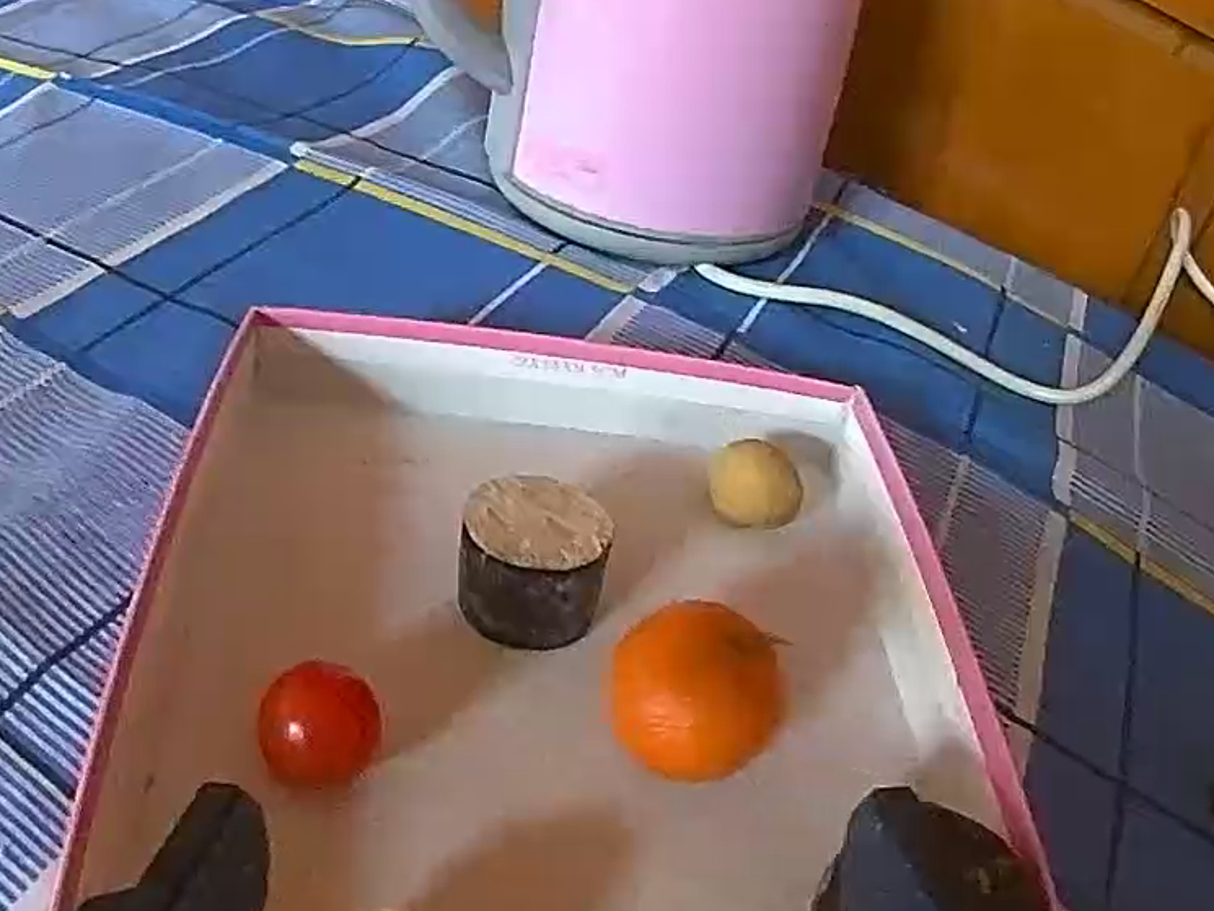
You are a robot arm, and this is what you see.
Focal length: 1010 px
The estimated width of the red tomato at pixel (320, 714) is 1.0 in.
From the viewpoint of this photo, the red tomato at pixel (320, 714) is 7.4 in away.
